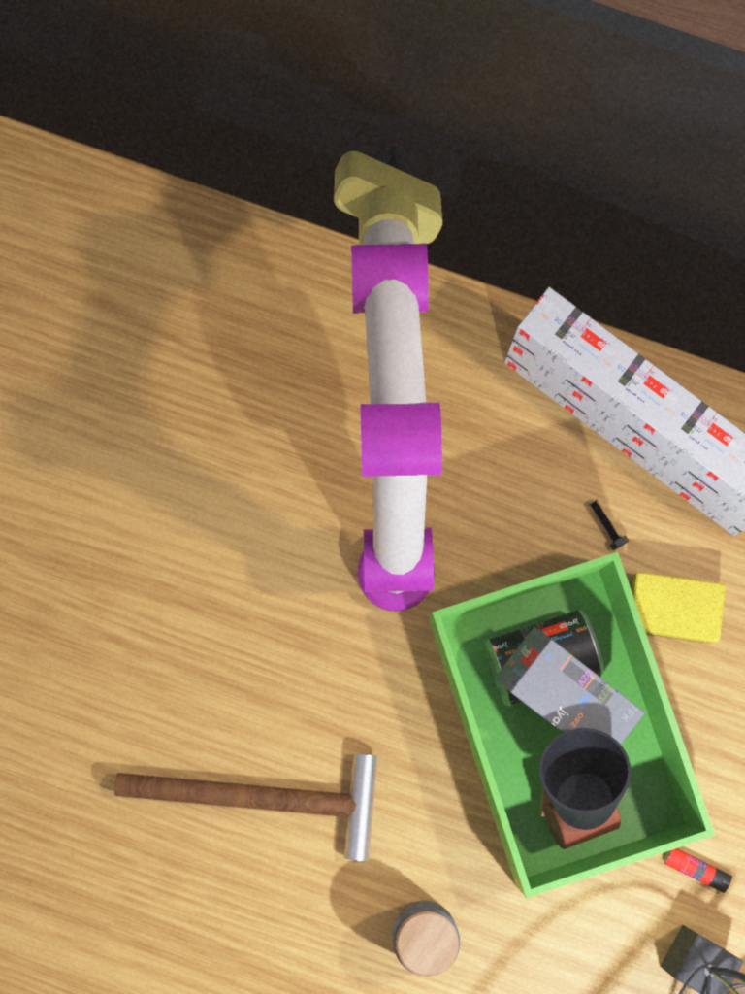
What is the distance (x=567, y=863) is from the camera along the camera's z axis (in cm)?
186.5

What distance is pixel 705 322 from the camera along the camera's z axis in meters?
2.167

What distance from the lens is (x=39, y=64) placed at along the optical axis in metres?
2.091

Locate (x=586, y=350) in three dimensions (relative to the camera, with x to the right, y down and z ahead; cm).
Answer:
(21.5, -14.7, 175.6)

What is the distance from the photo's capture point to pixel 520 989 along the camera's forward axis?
1850 mm

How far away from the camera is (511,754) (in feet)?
6.166

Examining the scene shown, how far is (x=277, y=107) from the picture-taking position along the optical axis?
1.938 meters

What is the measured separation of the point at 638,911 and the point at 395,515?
566 millimetres

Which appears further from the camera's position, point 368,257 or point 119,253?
point 119,253

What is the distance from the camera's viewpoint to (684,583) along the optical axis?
1.868 metres

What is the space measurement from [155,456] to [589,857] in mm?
638

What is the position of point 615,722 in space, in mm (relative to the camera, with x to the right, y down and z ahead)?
(246, 228, 1768)

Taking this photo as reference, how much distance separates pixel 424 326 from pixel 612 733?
1.635 feet

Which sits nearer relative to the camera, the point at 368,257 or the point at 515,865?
the point at 368,257

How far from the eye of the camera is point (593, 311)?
2.292 meters

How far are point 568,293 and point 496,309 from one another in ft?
1.088

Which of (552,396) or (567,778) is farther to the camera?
(552,396)
